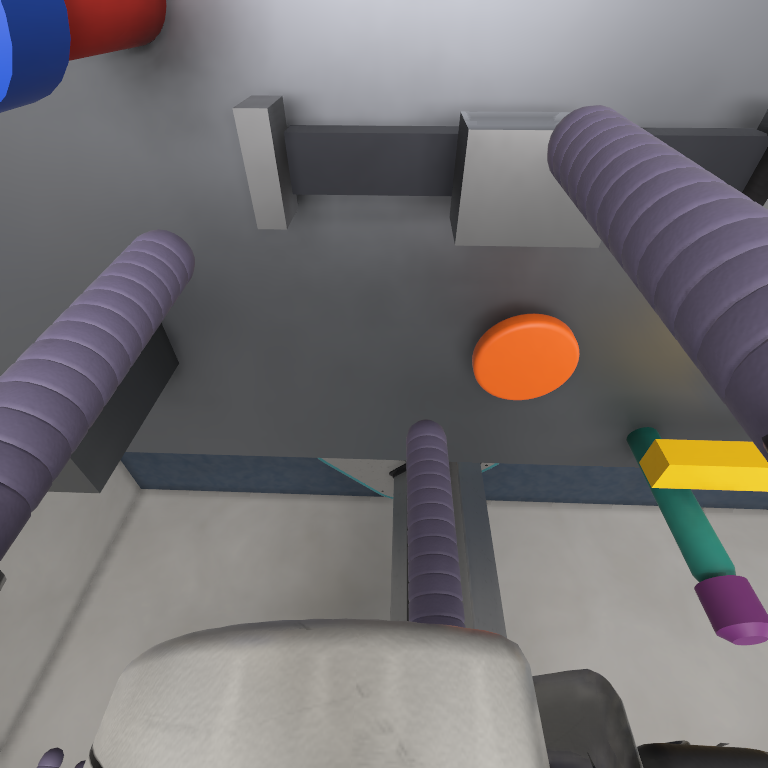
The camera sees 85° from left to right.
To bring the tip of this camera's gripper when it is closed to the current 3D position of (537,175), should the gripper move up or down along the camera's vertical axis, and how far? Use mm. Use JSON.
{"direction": "up", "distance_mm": 63}

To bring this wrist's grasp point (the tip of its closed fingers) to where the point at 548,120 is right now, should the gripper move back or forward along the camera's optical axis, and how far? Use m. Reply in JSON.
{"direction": "forward", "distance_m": 0.047}

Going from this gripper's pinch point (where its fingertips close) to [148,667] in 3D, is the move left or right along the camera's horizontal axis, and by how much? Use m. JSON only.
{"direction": "left", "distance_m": 0.025}

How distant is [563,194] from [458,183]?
48 millimetres

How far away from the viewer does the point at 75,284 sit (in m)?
0.32

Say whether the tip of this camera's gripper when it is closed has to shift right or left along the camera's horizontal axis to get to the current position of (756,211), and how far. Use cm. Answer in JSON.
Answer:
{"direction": "right", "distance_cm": 4.5}

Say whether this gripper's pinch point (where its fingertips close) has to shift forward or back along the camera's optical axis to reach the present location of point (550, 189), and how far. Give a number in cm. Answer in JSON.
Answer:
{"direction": "forward", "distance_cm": 5.0}

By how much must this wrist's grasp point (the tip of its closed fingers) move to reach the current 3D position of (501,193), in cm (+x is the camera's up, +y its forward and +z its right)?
(5.8, 5.2, 5.3)

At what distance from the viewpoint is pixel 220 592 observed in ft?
5.23

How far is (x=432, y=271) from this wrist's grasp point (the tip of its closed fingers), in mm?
170

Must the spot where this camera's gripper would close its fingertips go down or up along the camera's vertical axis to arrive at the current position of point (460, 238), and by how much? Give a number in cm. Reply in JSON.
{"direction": "up", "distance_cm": 4.3}

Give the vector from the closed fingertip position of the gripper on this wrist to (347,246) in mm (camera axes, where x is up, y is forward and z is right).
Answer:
(66, 149, -26)

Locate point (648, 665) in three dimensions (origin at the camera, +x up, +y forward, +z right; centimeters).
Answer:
(-95.3, 141.9, 89.5)

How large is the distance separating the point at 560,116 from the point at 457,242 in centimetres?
7.0

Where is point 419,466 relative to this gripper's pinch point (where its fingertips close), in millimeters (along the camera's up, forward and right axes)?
(-60, 20, 13)

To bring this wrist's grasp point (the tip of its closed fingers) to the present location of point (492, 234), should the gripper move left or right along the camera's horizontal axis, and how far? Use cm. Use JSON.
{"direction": "right", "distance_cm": 5.2}

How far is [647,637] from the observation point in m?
1.48

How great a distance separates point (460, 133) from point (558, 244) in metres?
0.07

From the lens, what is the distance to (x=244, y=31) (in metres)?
0.21

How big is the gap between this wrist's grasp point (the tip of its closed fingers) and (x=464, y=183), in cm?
8.6
